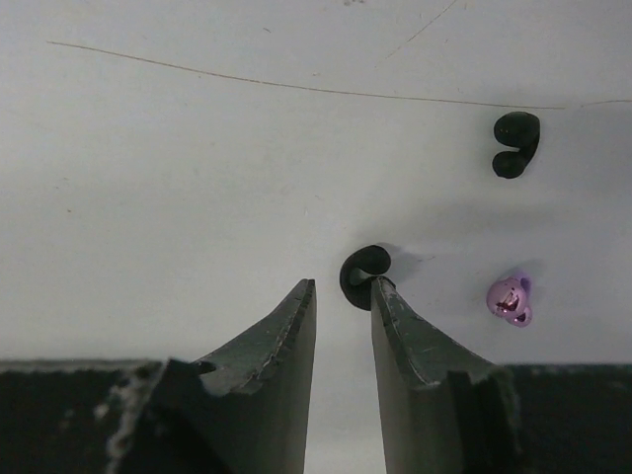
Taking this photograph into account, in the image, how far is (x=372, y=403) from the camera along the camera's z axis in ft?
0.693

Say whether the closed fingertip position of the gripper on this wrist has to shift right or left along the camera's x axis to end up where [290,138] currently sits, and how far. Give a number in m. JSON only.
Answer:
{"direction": "left", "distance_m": 0.018}

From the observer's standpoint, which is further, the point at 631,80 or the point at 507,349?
the point at 507,349

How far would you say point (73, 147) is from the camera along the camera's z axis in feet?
0.458

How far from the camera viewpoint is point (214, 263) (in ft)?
0.540

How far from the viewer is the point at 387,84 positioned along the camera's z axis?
0.154 m

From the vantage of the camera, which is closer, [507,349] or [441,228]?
[441,228]

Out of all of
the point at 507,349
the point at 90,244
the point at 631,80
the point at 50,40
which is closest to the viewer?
the point at 50,40

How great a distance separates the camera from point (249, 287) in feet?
0.565

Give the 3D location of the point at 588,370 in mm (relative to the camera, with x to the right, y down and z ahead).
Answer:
(22, 11, 33)

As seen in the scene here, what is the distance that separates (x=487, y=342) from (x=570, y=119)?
0.375 ft

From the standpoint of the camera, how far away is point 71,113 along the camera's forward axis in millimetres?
136

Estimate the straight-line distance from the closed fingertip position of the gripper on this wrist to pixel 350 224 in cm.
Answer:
3.2

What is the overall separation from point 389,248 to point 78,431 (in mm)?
156

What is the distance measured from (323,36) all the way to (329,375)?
0.144m

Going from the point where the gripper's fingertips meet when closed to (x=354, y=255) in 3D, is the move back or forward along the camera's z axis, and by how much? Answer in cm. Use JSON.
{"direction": "forward", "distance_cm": 2.6}

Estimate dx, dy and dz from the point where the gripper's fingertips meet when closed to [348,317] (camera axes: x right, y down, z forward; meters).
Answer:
(0.005, 0.018, 0.039)

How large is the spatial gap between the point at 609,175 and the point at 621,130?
0.021m

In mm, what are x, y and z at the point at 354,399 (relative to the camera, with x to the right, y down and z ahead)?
(19, 80, 207)

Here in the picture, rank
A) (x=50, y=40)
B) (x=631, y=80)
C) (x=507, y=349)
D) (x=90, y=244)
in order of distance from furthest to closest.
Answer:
(x=507, y=349), (x=631, y=80), (x=90, y=244), (x=50, y=40)

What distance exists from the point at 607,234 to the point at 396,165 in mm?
128

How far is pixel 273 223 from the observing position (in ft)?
0.539

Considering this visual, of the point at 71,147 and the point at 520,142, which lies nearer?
the point at 71,147

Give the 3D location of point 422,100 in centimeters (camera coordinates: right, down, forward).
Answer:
(4.1, -5.2, 15.9)

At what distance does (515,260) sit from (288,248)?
11.2 cm

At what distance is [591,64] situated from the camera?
0.557 feet

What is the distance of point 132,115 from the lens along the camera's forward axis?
5.50 inches
